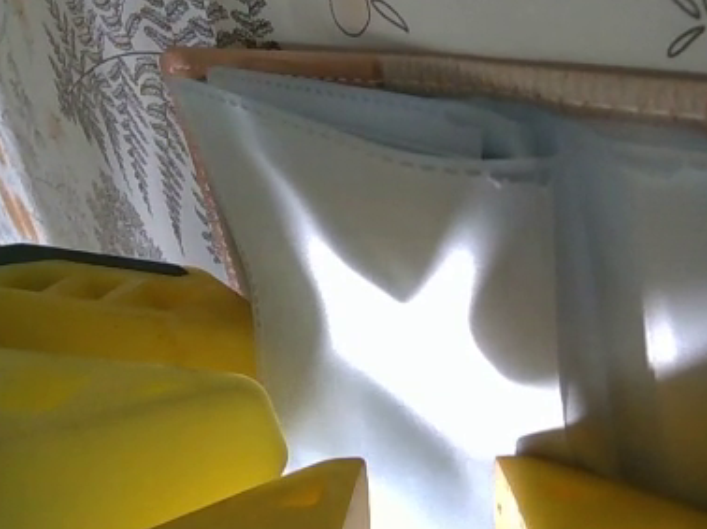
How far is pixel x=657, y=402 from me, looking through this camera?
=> ~2.9 in.
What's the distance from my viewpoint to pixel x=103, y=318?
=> ~4.8 in.
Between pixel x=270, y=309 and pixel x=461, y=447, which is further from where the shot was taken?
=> Pixel x=270, y=309.
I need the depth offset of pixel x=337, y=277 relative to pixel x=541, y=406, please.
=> ~0.9 in.
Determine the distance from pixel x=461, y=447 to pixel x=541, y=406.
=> ~0.8 in.
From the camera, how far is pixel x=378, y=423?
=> ~4.8 in.
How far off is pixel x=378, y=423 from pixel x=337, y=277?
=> ~1.0 in.
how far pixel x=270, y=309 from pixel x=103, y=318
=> ~1.0 in.
